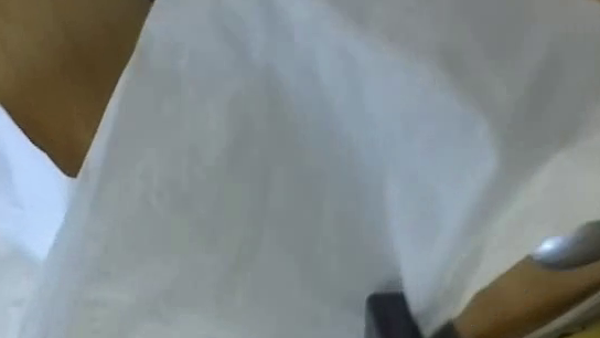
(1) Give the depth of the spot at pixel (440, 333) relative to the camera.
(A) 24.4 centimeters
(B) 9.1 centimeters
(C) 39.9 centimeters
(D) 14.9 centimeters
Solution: D
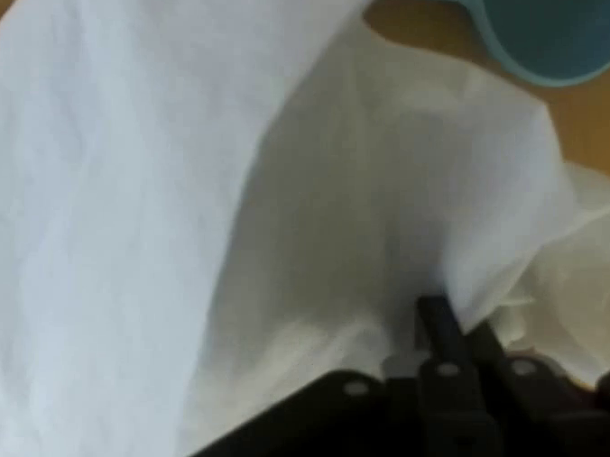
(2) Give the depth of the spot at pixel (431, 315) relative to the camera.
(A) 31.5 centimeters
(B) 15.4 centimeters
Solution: B
